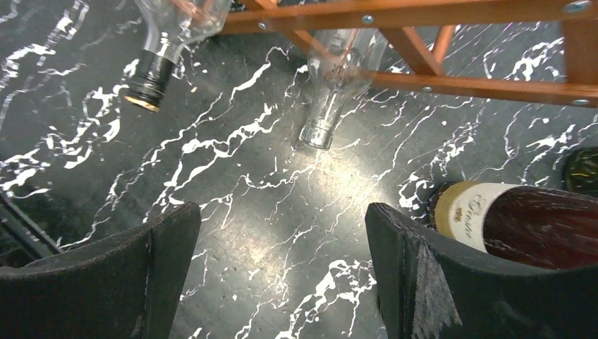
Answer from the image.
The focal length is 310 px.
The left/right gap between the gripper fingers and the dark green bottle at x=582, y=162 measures 33.7 cm to the right.
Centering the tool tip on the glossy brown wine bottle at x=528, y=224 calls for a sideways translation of 17.3 cm to the right.
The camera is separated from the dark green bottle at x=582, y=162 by 35.0 cm.
